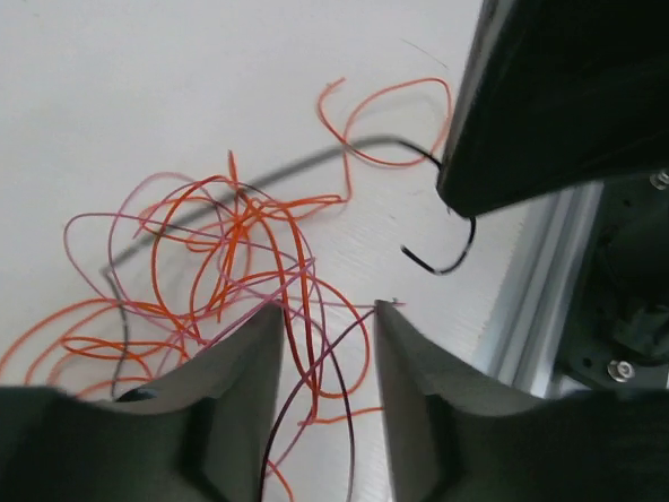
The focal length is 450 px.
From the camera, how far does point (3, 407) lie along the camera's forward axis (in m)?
0.031

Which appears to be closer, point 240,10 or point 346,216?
point 346,216

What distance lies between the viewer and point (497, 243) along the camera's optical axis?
31.4cm

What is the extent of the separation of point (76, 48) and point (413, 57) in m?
0.264

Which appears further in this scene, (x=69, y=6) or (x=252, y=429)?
(x=69, y=6)

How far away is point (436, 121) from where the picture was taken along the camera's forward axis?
0.349 metres

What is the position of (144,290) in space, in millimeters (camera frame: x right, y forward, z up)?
(-114, 257, -23)

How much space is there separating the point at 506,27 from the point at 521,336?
0.251 m

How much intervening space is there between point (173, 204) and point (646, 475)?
0.945 ft

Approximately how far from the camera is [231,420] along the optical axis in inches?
2.97

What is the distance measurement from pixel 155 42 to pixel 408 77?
20.2cm

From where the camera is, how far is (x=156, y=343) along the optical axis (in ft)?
0.804

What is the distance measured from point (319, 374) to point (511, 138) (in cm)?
19.8

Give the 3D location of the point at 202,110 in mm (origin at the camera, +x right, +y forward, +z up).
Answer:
(-97, 320, 102)

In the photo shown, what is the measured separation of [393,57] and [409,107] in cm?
5.5

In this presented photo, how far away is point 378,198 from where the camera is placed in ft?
1.017

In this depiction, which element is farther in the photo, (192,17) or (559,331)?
(192,17)

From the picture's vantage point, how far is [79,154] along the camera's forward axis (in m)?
0.291

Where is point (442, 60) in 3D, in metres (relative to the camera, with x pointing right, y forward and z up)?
(0.090, 0.380, 0.161)

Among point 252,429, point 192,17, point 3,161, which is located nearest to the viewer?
point 252,429

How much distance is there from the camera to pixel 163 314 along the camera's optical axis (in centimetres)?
25.2

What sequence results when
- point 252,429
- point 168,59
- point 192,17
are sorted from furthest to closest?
point 192,17 → point 168,59 → point 252,429

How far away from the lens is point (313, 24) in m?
0.377
